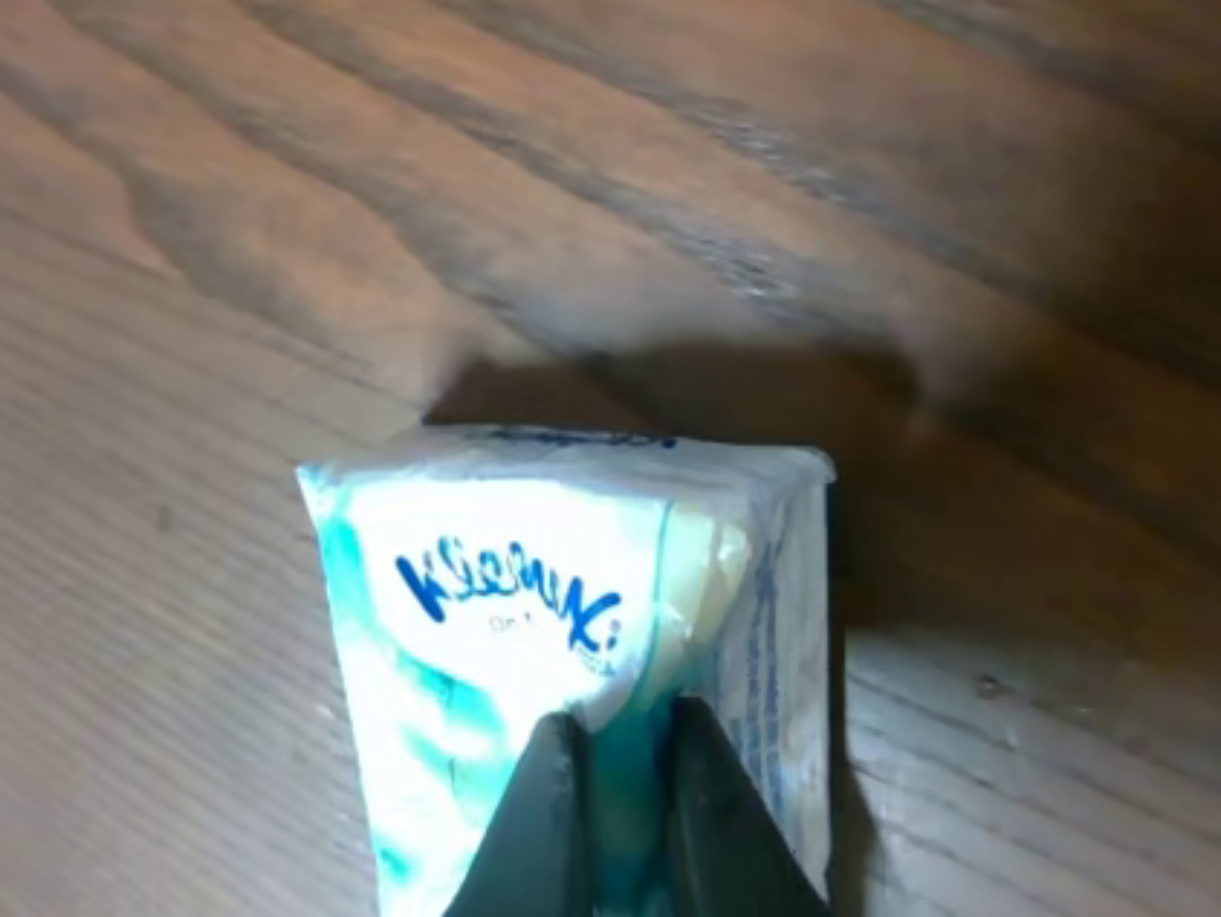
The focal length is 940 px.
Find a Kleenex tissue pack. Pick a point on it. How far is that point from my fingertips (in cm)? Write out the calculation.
Where the fingertips would meet: at (597, 788), depth: about 9.5 cm
Kleenex tissue pack: at (580, 574), depth: about 8.4 cm
Forward = object depth - fingertip depth = 8.4 - 9.5 = -1.1 cm
Right of the fingertips: about -0.2 cm
Down from the fingertips: about -2.3 cm
Total distance = sqrt(forward^2 + right^2 + down^2) = sqrt((-1.1)^2 + (-0.2)^2 + (-2.3)^2) = 2.6 cm
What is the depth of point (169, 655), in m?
0.148
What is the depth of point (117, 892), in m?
0.168
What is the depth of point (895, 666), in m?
0.104
